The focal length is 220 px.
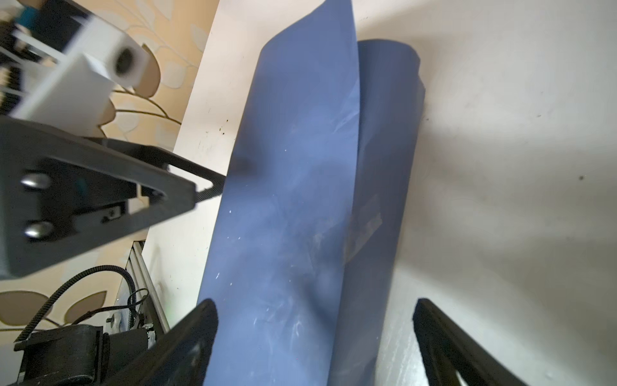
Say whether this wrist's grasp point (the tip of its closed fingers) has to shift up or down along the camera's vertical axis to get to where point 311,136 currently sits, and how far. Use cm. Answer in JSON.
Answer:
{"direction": "up", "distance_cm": 7.9}

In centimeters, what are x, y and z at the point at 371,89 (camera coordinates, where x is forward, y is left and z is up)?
(11.6, -3.0, 4.9)

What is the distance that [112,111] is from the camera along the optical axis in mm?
501

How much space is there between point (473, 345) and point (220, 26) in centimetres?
64.5

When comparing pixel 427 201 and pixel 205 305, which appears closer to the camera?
pixel 205 305

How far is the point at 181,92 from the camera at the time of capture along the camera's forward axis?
58.6 cm

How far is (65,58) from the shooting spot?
11.1 cm

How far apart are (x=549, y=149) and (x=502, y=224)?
0.04m

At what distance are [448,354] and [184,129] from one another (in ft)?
1.99

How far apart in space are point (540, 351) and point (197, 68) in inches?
30.12

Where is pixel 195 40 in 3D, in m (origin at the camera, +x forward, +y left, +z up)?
(0.579, 0.324, 0.372)

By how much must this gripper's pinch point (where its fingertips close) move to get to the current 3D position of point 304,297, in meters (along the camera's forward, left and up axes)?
(0.024, 0.005, -0.006)

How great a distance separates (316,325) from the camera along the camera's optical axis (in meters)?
0.11

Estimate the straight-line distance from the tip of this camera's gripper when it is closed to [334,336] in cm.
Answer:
2.4

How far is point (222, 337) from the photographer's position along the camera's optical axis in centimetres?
14.7

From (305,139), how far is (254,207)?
0.06 m

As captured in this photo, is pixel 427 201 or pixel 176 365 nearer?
pixel 176 365

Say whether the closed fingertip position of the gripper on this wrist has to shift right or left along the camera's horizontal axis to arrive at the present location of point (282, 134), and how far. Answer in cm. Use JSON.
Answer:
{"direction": "left", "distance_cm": 2.1}

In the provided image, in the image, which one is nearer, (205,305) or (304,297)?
(205,305)

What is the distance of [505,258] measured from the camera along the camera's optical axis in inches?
4.80

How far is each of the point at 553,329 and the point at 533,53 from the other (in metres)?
0.14

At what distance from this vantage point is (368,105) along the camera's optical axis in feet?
0.38

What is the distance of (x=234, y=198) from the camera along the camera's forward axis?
17.0cm

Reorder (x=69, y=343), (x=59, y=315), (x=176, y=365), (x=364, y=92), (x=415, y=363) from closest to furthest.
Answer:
(x=176, y=365), (x=364, y=92), (x=415, y=363), (x=69, y=343), (x=59, y=315)

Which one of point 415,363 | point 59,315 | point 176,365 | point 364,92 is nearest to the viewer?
point 176,365

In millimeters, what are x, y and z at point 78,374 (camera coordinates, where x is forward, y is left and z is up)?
(289, 317, -233)

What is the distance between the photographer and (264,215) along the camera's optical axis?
0.478ft
